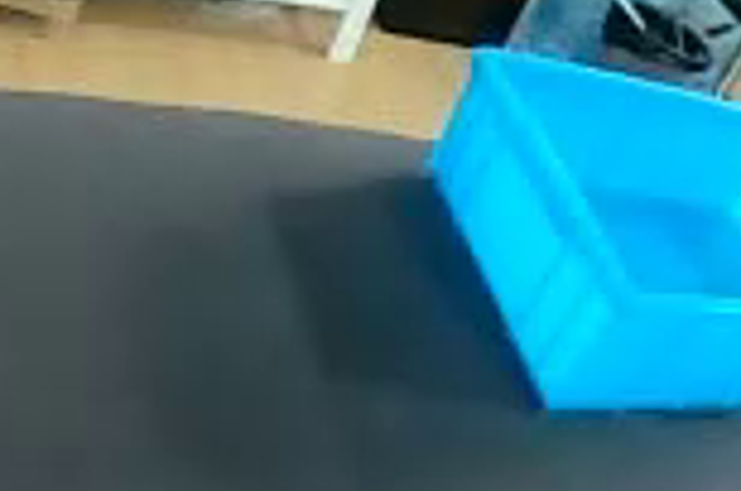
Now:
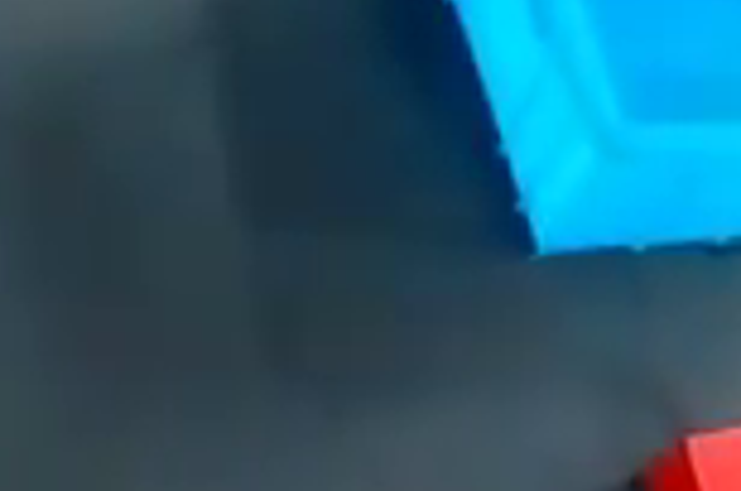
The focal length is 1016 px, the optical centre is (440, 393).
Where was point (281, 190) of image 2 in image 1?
[341, 346]
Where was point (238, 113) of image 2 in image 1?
[299, 286]
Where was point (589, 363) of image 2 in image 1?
[591, 488]
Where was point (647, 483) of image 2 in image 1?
out of view
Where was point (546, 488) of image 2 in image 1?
out of view
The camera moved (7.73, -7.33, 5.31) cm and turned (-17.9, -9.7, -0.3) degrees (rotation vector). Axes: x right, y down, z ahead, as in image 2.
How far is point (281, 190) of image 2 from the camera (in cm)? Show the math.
Same point in image 1: (341, 346)
Lens distortion: small
With the camera's turn undone = (341, 346) rotated by (17.9, 9.7, 0.3) degrees = (515, 12)
Disparity in x = 515 − 281 = 234 px
Pixels from centre = 515 − 440 = 75 px
Depth = (focal length × move right − pixels from centre × move ahead) ÷ disparity = (1016 × 7.73 − 75 × 5.31) ÷ 234 = (7853.68 − 398.25) ÷ 234 = 7455.43 ÷ 234 = 31.9 cm
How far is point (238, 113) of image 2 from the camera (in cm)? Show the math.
Same point in image 1: (299, 286)
Lens distortion: too large to triangulate
Depth ≈ 32.2 cm
